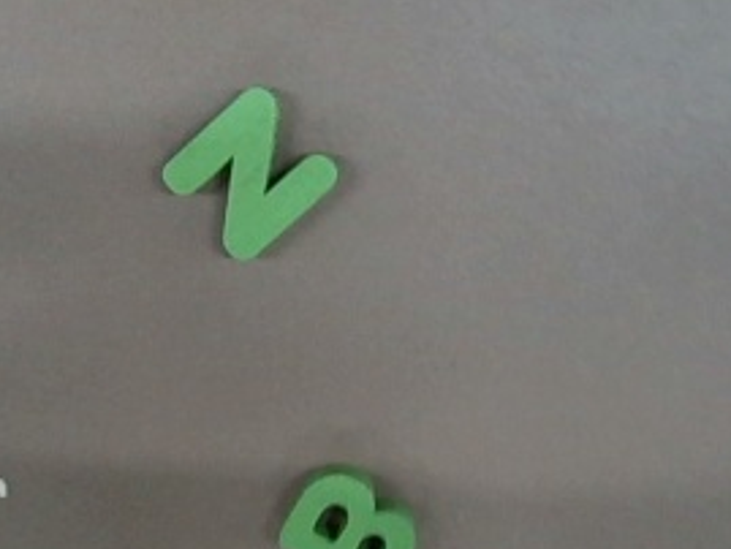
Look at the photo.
Find the distance between pixel <349, 44> and pixel <547, 338>. Measure in centimetres. ~8.4 centimetres
Tell me how far into the scene pixel <428, 485> sits, measured from the camera. Measure in centimetres. ~26.1 centimetres
Depth reading at pixel <697, 243> in centimetres? ~25.3 centimetres
Estimate how far pixel <485, 39> lies from pixel <428, 485> in the physical scene. Measure in centimetres. ~10.7 centimetres
Between pixel <400, 365> and pixel <631, 349>, how far is it in centimetres? ~5.5 centimetres
Camera-to-pixel <547, 338> range in centimetres? ~25.6 centimetres
How far from the camera would you say pixel <400, 365> is in centimetres? ~25.6 centimetres
